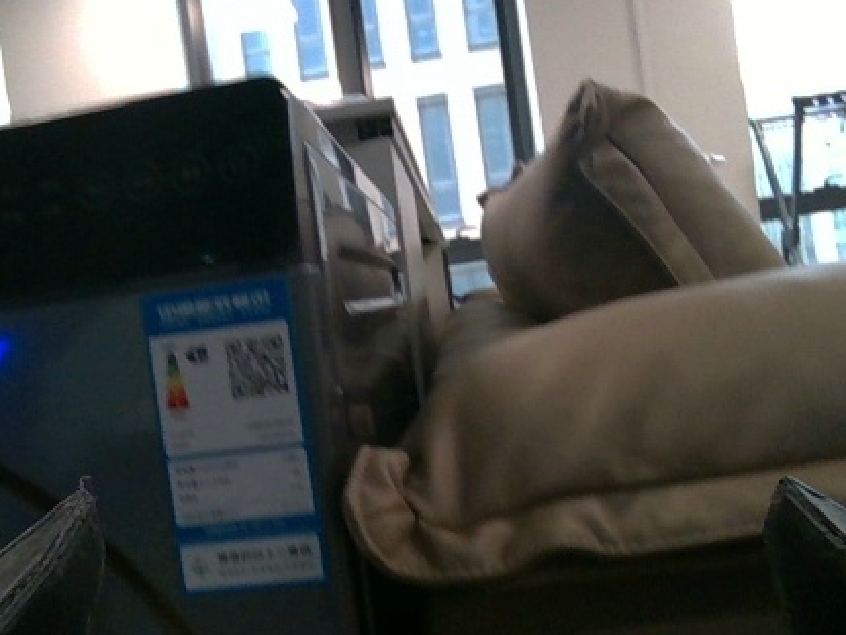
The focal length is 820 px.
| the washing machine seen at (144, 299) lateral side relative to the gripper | left |
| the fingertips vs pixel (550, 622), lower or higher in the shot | higher |
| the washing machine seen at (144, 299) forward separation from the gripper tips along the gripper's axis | 233 mm |
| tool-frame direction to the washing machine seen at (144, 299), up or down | down |
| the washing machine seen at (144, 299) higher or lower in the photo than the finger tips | higher |
